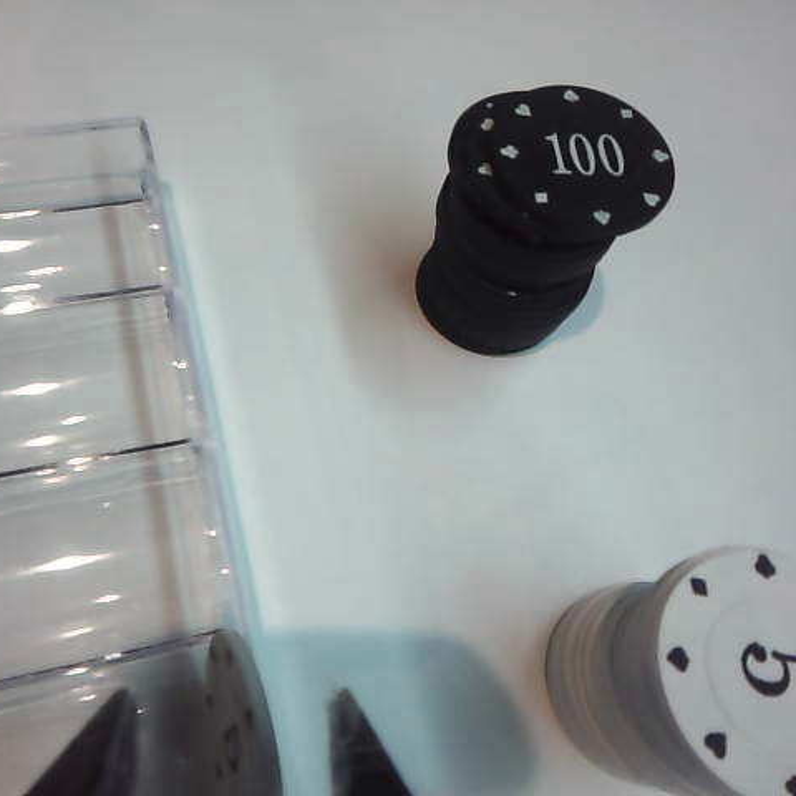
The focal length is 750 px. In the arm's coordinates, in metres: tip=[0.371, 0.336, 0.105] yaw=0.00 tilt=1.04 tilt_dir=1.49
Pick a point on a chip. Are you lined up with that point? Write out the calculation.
Chip: at (237, 730)
Where the gripper would land if lowered straight down: (224, 711)
Offset right in the picture ≈ 0.003 m
Offset up in the picture ≈ -0.003 m
Picture right, in the arm's axes = (cos(yaw), sin(yaw)) = (cos(0.00), sin(0.00)) = (1.000, 0.000)
Picture up, in the arm's axes = (-sin(yaw), cos(yaw)) = (0.000, 1.000)
Move = offset right × picture right + offset up × picture up = 0.003 × (1.000, 0.000) + (-0.003) × (0.000, 1.000) = (0.003, -0.003) m
New position = tip + move = (0.371, 0.336) + (0.003, -0.003) = (0.374, 0.333) m
Length of the move = √(0.003² + (-0.003)²) = 0.004 m
Lined up (within 0.02 m)? 0.004 < 0.02, so yes
